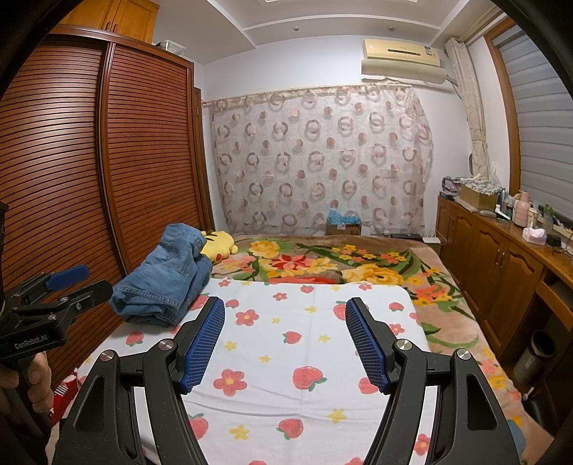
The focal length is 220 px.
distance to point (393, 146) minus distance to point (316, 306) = 4 ft
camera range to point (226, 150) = 7 ft
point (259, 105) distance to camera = 6 ft
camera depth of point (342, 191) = 7 ft
